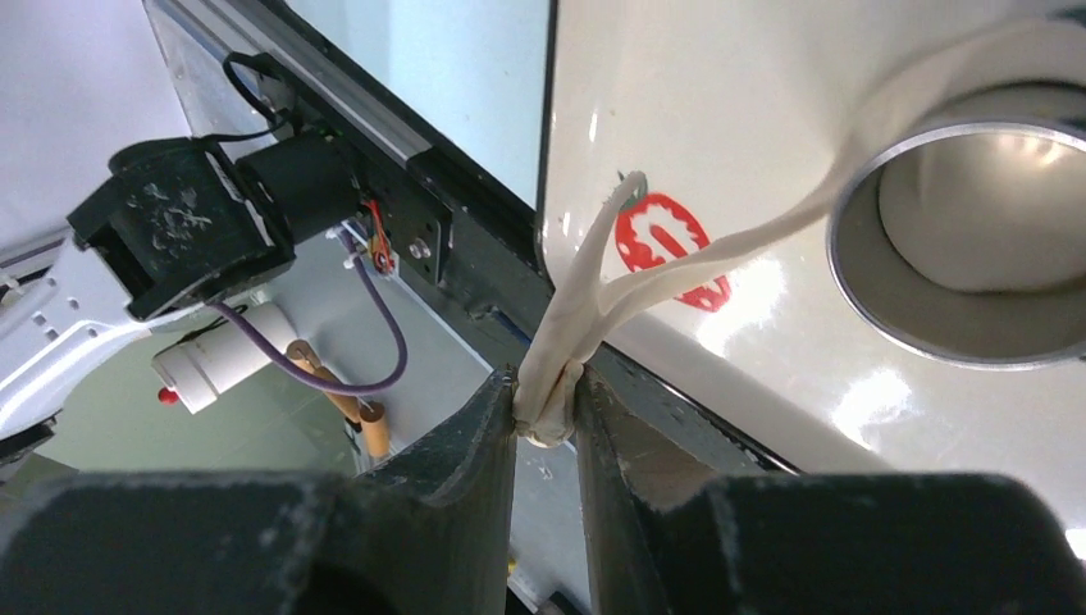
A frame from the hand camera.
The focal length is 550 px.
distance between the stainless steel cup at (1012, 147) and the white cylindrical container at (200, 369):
803 mm.
